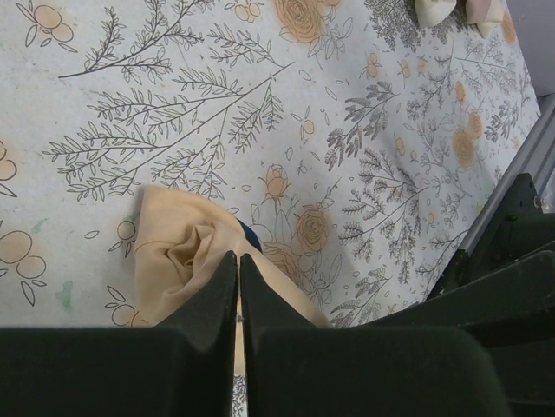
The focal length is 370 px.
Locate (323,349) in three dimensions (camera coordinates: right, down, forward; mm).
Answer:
(4, 13, 34)

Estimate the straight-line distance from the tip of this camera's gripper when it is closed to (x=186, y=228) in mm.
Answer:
28

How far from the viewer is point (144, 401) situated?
29 mm

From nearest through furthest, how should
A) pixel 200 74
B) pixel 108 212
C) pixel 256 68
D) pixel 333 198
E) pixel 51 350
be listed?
pixel 51 350 → pixel 108 212 → pixel 200 74 → pixel 256 68 → pixel 333 198

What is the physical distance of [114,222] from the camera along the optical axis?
0.155 meters

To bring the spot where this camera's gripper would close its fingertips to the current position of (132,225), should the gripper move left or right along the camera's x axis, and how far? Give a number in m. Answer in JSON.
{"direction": "left", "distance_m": 0.049}

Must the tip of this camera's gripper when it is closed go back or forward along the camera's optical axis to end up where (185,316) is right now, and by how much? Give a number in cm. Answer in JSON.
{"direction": "back", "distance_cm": 6.6}

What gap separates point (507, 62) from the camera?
46.7 cm

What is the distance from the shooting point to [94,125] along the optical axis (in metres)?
0.153

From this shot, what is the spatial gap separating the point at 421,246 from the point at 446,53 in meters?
0.193

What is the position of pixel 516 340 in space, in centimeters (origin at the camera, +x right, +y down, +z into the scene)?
(9.2, 5.1, 15.1)

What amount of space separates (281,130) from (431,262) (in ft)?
0.587

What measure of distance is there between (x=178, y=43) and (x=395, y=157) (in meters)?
0.186

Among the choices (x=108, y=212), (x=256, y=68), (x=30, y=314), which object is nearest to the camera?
(x=30, y=314)

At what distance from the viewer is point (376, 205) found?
27.5 cm

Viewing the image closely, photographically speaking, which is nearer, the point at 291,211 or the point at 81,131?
the point at 81,131

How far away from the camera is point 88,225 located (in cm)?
14.8

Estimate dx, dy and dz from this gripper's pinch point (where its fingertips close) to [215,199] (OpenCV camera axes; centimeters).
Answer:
(-1.7, -2.5, 4.1)

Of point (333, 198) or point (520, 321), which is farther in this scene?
point (333, 198)

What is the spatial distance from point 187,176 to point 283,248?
70mm

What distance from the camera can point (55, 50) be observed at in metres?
0.146

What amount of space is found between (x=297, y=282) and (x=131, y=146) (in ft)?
0.392

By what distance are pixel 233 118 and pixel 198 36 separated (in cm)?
4.6

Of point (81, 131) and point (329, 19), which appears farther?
point (329, 19)

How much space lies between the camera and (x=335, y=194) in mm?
248

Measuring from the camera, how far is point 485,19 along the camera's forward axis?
0.377 m

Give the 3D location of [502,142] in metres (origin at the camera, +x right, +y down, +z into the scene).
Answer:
(0.248, -0.073, 0.433)
